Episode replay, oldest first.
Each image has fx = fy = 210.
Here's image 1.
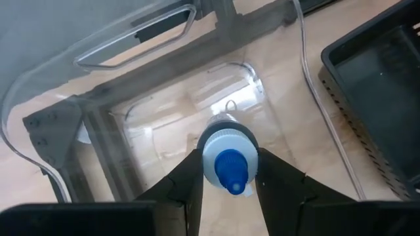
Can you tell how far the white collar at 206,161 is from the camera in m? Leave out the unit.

0.095

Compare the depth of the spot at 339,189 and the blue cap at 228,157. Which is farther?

spot at 339,189

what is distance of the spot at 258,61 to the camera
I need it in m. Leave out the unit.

0.201

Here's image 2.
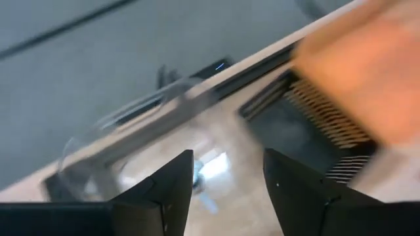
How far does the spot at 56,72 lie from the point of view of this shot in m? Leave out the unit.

1.347

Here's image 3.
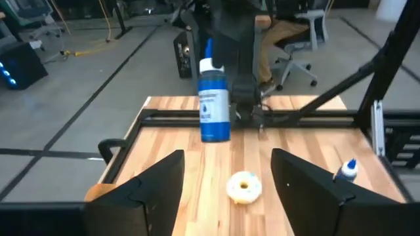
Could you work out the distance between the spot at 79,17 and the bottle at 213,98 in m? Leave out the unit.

5.795

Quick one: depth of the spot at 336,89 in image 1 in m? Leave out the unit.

0.160

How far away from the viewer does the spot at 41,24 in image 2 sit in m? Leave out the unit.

1.493

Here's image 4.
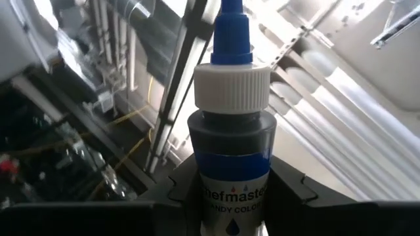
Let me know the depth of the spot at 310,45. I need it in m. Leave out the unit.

1.229

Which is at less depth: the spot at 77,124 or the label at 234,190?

label at 234,190

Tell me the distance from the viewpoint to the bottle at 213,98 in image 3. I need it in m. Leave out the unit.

0.235

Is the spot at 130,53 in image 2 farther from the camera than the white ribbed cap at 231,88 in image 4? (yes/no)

yes

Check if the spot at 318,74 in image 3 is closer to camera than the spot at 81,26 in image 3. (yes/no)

yes

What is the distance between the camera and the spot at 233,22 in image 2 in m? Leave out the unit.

1.484

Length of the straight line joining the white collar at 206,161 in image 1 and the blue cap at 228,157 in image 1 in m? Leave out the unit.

0.012

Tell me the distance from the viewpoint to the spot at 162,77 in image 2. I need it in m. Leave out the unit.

1.325

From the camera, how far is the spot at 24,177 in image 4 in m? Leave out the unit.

3.775

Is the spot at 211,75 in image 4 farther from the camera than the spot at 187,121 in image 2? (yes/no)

no

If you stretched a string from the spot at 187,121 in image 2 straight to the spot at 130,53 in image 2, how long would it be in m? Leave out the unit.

1.259

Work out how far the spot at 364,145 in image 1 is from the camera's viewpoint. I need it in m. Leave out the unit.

0.185

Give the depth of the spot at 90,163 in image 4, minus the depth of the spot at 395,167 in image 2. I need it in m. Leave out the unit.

4.039

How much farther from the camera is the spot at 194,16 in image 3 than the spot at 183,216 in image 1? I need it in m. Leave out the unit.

0.206

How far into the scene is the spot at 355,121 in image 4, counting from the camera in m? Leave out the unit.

1.346

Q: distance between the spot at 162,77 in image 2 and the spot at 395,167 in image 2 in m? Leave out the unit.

1.220

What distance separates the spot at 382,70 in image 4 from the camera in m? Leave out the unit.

1.532

